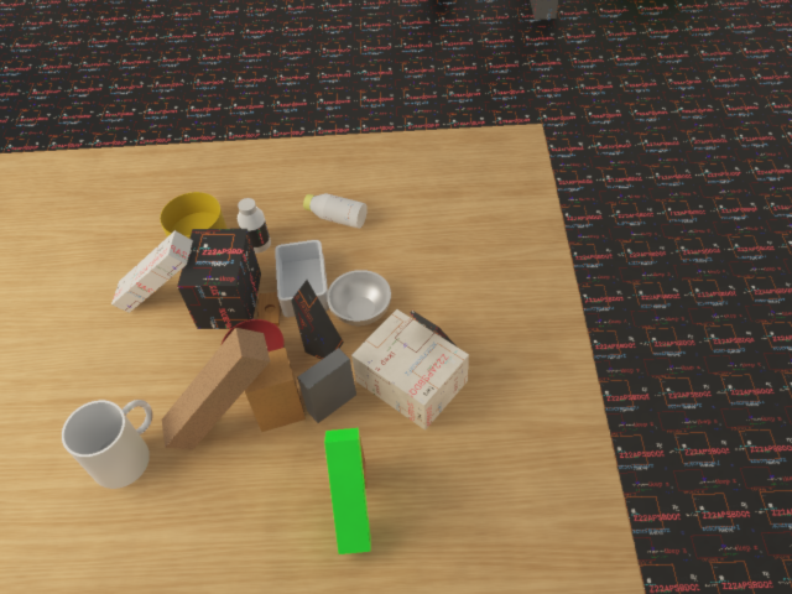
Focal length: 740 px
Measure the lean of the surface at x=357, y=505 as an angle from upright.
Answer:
39°
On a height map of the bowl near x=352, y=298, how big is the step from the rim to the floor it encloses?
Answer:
3.8 centimetres
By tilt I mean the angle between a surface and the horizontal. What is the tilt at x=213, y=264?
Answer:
0°
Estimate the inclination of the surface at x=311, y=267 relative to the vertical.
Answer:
90°
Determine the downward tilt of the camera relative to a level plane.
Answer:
53°
